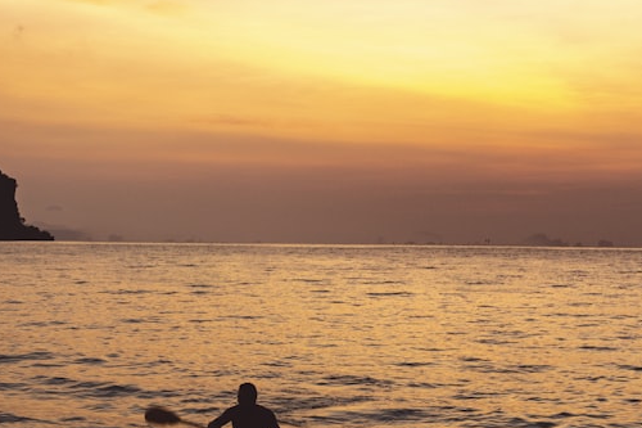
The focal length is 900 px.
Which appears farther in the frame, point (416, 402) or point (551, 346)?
point (551, 346)

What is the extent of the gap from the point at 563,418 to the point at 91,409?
44.0 ft

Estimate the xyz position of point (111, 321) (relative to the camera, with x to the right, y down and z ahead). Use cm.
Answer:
(-1203, 619, 5052)

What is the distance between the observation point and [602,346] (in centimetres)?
4707

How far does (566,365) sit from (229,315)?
2513 cm

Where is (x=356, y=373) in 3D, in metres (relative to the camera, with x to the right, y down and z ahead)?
(1.33, 6.14, 34.81)

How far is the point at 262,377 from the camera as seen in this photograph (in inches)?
1290

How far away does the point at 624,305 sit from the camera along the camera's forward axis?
8067 cm

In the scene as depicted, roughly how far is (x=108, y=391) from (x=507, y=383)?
47.5ft

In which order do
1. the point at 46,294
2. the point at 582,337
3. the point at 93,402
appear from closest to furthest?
the point at 93,402
the point at 582,337
the point at 46,294

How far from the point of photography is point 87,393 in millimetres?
27036

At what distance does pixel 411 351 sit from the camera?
42.4 meters

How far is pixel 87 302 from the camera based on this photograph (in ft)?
214

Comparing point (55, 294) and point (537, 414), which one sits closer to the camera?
point (537, 414)

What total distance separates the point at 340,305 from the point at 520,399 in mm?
42291

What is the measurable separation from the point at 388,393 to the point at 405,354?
11327 mm

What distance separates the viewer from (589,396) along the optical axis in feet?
101

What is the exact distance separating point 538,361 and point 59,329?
77.5ft

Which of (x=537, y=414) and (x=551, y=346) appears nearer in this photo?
(x=537, y=414)

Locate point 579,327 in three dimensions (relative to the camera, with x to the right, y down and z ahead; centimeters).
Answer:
(1591, 712, 5829)

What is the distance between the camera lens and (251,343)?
4288 cm

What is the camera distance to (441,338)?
4885 cm

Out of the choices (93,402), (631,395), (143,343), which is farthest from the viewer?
(143,343)
